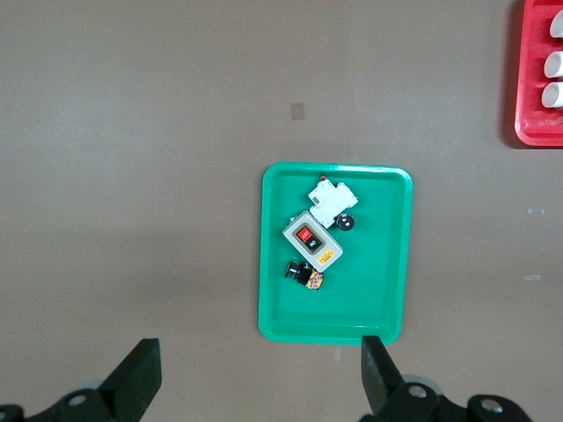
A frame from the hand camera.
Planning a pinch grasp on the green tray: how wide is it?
10.3 inches

